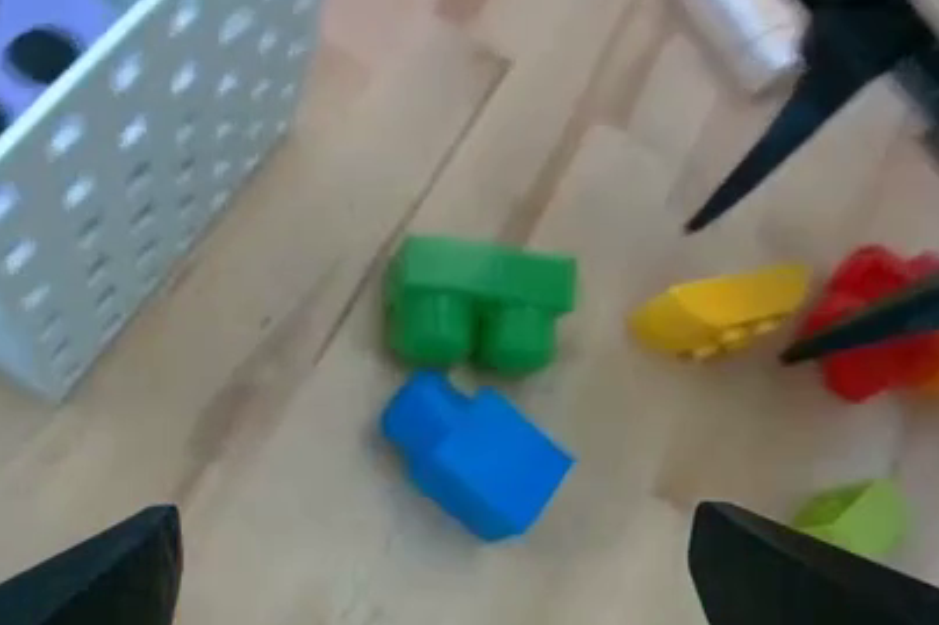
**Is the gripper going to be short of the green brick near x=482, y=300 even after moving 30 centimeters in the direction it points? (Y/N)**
N

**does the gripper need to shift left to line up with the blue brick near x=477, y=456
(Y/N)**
N

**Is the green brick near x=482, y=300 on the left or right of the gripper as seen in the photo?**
Right

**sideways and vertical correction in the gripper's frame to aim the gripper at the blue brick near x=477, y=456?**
Right by 2.2 centimeters, then down by 4.2 centimeters

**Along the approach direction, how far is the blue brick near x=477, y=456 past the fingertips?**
About 12.0 centimeters

